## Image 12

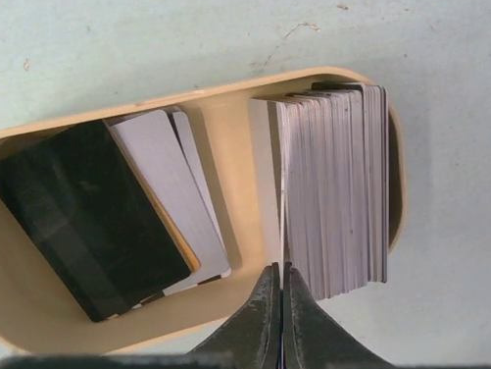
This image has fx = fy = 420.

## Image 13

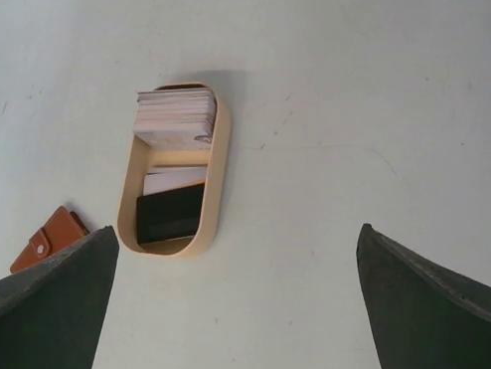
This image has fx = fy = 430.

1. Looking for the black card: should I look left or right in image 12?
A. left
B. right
A.
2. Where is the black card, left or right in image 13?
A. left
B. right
A.
